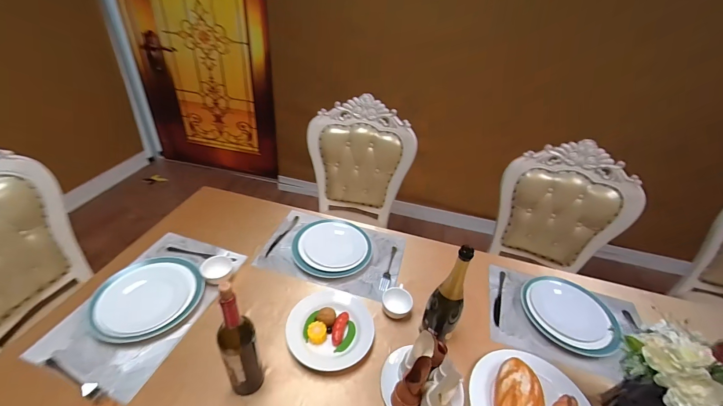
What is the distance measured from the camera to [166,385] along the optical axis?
2.389ft

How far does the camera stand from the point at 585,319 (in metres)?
0.973

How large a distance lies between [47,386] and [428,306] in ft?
2.883

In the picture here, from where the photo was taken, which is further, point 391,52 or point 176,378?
point 391,52

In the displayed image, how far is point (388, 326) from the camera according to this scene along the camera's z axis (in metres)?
0.894

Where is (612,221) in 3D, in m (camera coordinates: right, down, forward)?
(1.169, 0.087, 1.486)

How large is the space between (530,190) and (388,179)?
66.8 cm

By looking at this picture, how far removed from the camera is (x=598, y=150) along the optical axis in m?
1.328

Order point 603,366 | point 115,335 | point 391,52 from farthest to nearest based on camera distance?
point 391,52, point 603,366, point 115,335

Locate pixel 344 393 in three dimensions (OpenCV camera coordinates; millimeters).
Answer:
(-39, 440, 738)

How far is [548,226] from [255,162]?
226.1cm

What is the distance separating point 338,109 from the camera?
5.052 feet

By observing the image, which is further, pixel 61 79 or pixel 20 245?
pixel 61 79

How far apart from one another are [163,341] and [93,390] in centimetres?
15.1

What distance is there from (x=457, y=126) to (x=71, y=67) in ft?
7.893

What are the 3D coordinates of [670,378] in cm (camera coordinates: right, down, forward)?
(58.5, 33.3, 60.5)

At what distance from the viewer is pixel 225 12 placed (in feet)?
6.963

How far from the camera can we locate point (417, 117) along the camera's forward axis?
6.144 feet

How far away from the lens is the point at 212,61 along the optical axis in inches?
93.68

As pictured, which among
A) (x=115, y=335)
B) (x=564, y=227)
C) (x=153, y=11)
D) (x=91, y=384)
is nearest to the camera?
(x=91, y=384)

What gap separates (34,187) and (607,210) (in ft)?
7.490

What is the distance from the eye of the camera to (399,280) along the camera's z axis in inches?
42.50

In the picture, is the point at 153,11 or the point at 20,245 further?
the point at 153,11
